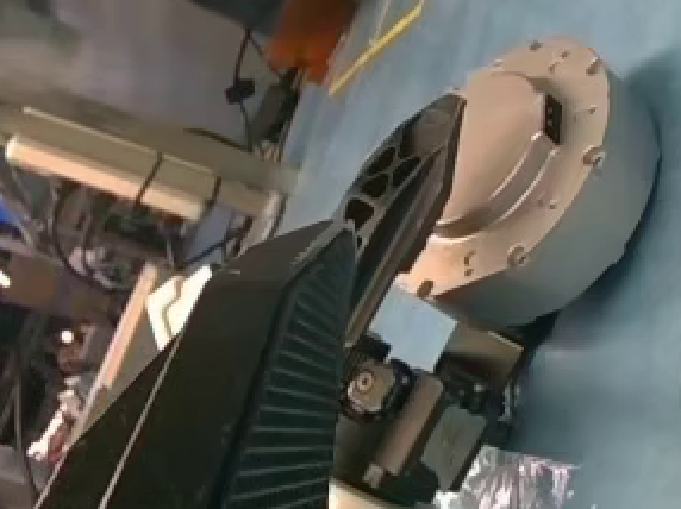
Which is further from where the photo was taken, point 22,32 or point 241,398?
point 22,32

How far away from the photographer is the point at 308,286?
0.09 meters

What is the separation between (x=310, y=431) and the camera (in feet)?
0.29

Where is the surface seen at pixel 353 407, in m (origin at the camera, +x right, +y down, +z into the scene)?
(0.005, 0.044, 0.277)

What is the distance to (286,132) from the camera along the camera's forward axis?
1.24m

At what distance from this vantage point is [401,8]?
788 millimetres

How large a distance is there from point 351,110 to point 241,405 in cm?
77.7

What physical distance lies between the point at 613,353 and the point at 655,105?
85 mm

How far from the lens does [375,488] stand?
27.7cm

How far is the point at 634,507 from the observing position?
24.1 cm

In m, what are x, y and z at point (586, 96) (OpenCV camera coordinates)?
(0.074, -0.047, 0.273)

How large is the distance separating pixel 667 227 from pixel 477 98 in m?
0.07

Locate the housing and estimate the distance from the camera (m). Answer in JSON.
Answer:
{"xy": [522, 167], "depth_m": 0.270}

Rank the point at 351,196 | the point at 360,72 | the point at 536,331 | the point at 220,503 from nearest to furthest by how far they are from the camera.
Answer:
the point at 220,503
the point at 351,196
the point at 536,331
the point at 360,72

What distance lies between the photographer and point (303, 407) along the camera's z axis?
0.09 m

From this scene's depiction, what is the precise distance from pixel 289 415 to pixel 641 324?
204mm

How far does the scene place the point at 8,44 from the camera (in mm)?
1017

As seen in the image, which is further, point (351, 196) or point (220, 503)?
point (351, 196)
